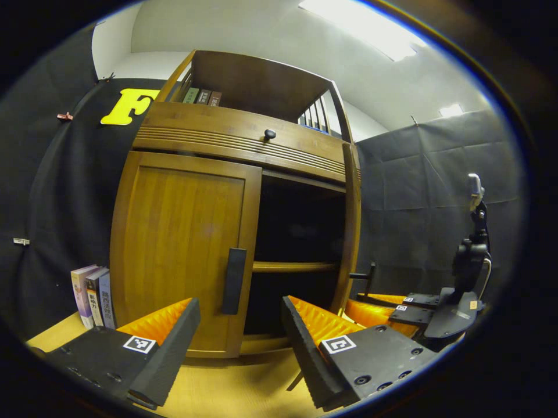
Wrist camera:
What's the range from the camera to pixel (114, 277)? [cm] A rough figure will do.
23cm
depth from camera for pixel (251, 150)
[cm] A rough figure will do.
38cm
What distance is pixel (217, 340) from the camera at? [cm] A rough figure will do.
30cm
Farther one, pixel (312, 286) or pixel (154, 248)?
Pixel (312, 286)
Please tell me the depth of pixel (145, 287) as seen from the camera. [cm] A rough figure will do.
26cm
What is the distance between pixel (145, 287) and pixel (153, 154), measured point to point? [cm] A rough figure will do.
30cm
